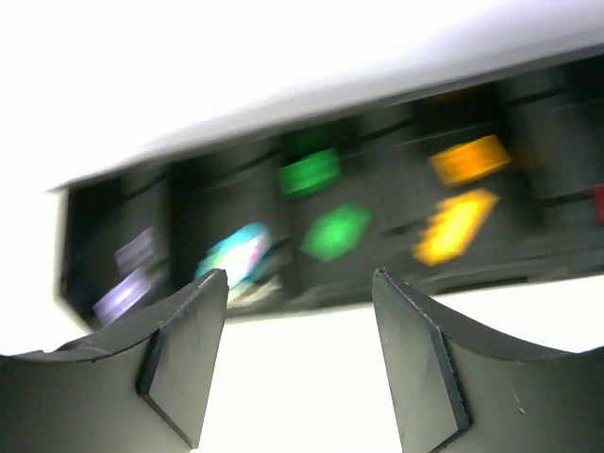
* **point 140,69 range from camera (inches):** 13.4
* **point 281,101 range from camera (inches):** 15.2
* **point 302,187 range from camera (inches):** 15.5
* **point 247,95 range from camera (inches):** 15.1
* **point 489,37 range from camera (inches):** 13.0
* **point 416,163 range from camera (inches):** 15.3
